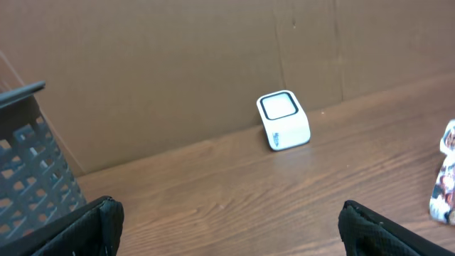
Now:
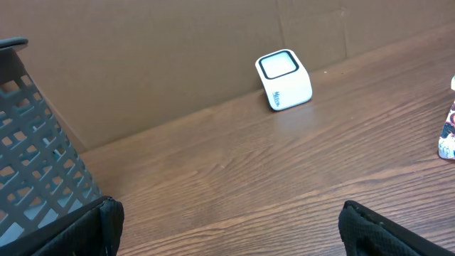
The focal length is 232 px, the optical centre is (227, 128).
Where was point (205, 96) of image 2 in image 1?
[206, 127]
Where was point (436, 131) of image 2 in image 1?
[427, 189]
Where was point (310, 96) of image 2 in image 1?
[308, 138]
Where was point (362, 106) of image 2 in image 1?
[358, 154]
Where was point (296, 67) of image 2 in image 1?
[295, 110]
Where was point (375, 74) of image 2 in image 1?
[370, 121]
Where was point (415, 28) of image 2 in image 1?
[406, 76]
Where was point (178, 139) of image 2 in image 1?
[177, 172]
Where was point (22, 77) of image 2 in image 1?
[36, 118]
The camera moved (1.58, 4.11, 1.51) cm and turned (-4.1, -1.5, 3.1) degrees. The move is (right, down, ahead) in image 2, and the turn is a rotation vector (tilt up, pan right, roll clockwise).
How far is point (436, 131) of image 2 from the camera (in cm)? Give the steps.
Same point in image 1: (427, 189)
Lens distortion: small
With the camera's turn undone = (427, 189) rotated by (4.1, 1.5, -3.1) degrees = (437, 162)
Shift in y = 162 - 131 = 31 px
Pixels from centre = 162 - 128 = 34 px
Depth = (focal length × move down - pixels from centre × move ahead) / shift = (232 × 4.11 - 34 × 1.51) / 31 = (953.52 - 51.34) / 31 = 902.18 / 31 = 29.1 cm
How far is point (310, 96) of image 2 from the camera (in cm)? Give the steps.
Same point in image 1: (308, 138)
Lens distortion: small
With the camera's turn undone = (308, 138) rotated by (4.1, 1.5, -3.1) degrees = (315, 117)
Shift in y = 117 - 96 = 21 px
Pixels from centre = 117 - 128 = -11 px
Depth = (focal length × move down - pixels from centre × move ahead) / shift = (232 × 4.11 - (-11) × 1.51) / 21 = (953.52 - (-16.61)) / 21 = 970.13 / 21 = 46.2 cm
